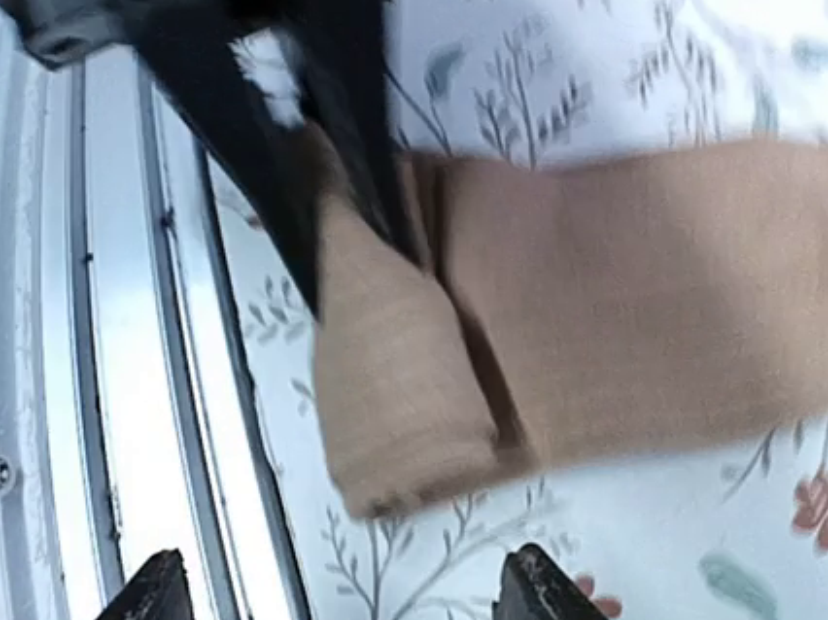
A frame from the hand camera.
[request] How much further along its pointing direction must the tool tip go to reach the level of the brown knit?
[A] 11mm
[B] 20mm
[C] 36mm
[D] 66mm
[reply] D
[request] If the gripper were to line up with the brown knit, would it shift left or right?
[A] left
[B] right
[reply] B
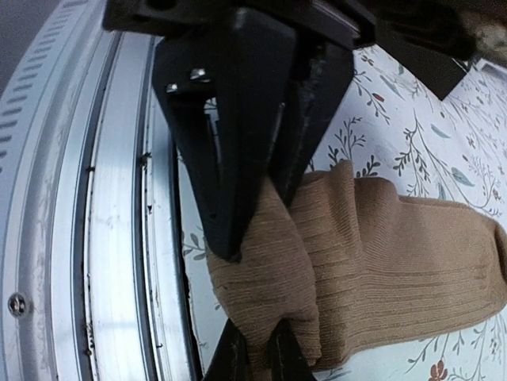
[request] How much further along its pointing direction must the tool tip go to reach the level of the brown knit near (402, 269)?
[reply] 30mm
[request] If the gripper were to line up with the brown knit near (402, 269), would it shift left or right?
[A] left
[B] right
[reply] B
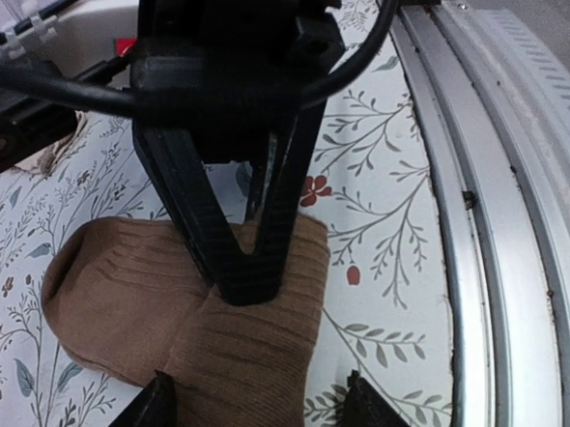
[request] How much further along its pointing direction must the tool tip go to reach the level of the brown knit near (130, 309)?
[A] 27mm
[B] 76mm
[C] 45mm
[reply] C
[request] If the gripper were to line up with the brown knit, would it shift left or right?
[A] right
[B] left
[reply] B
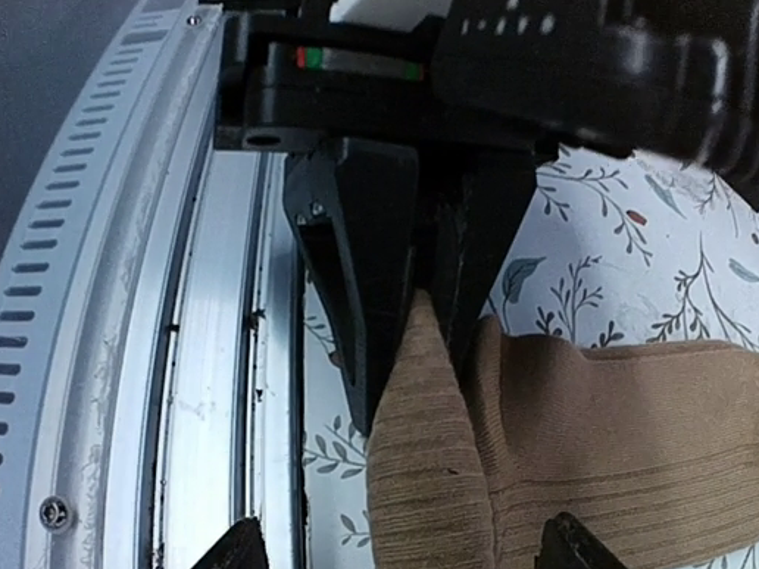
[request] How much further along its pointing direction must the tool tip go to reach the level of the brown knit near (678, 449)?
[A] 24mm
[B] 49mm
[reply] B
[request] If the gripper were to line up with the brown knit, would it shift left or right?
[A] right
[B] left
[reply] A
